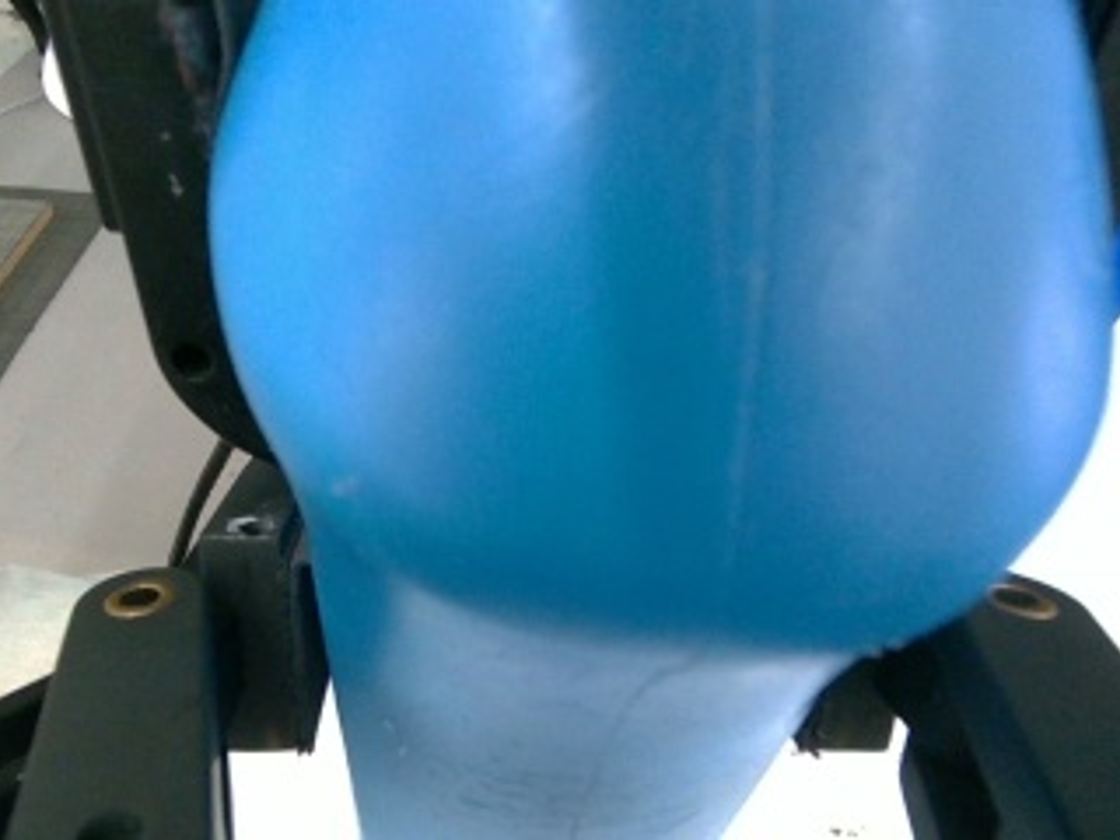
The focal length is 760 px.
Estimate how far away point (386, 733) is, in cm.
7.6
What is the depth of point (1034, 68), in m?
0.040
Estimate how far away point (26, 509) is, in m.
1.082
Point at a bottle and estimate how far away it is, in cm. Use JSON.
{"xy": [663, 316], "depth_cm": 4.2}
